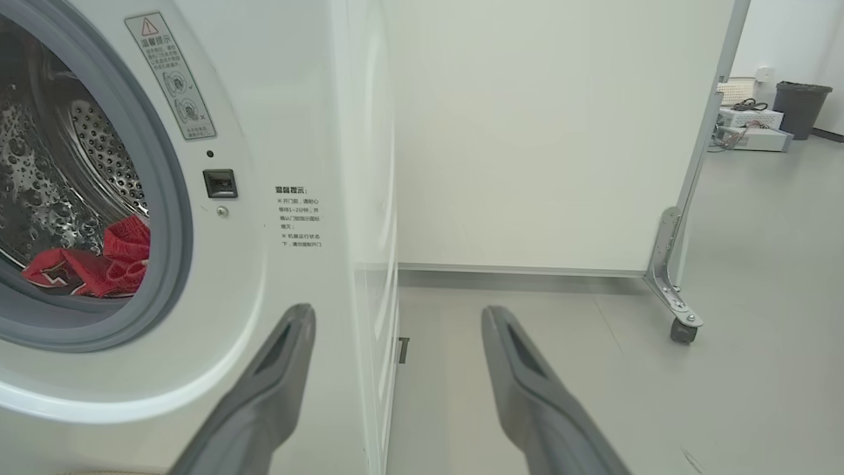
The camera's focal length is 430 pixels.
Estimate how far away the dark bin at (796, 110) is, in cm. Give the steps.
True size ≈ 23.0 cm
Opposite edges: (773, 106), (818, 114)
Size in pixels = √((818 − 773)² + (114 − 106)²) = 46 px
Distance = focal length × true size / size in pixels = 430 × 23.0 / 46 = 215.0 cm
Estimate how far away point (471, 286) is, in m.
0.996
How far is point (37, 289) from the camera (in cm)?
41.3
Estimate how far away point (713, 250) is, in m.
1.122
